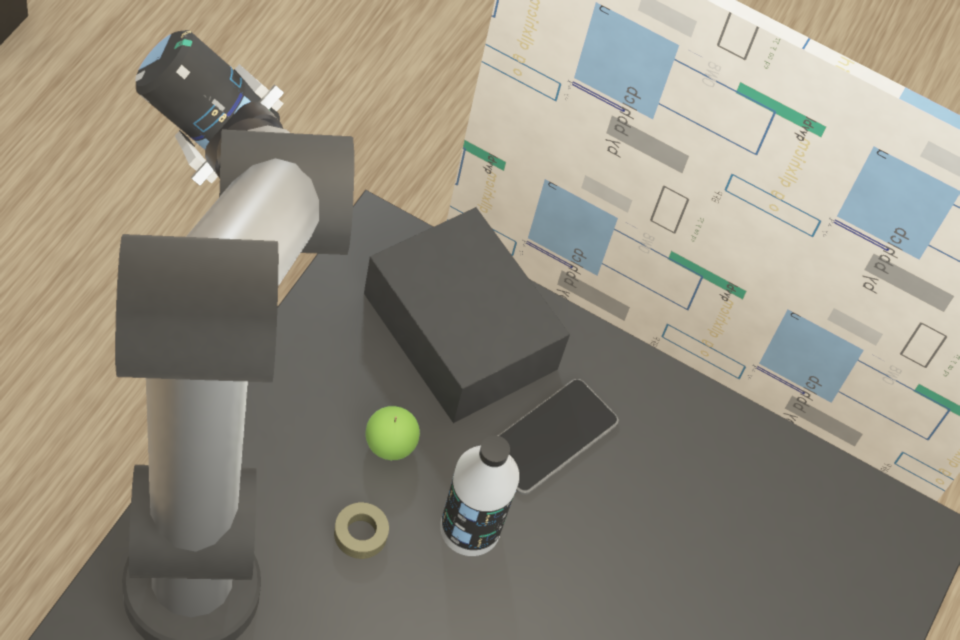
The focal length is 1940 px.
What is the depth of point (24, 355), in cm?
301.7
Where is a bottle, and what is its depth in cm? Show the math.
Location: (479, 497)
Edge pixels: (451, 485), (510, 505)
Size in pixels = √((510 − 451)² + (505 − 485)²) = 62 px
Real size ≈ 6.4 cm
Depth = focal length × real size ÷ size in pixels = 1940 × 6.4 ÷ 62 = 200.3 cm
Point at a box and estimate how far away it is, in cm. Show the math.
Location: (465, 314)
Edge pixels: (413, 236), (518, 389)
Size in pixels = √((518 − 413)² + (389 − 236)²) = 186 px
Real size ≈ 21.2 cm
Depth = focal length × real size ÷ size in pixels = 1940 × 21.2 ÷ 186 = 221.1 cm
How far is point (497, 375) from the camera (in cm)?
214.8
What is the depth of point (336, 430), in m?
2.165
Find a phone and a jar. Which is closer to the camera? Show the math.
Phone: pixel (557, 433), depth ≈ 219.2 cm
Jar: pixel (192, 86), depth ≈ 196.6 cm
Compare the depths: 196.6 < 219.2
Closer to the camera: jar
